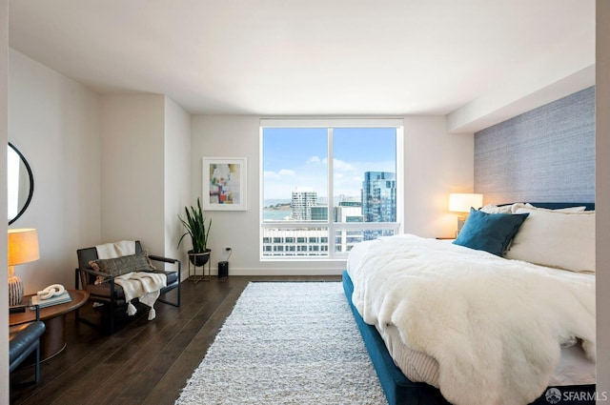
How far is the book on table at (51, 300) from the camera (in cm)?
220.3
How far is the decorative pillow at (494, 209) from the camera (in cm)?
288.5
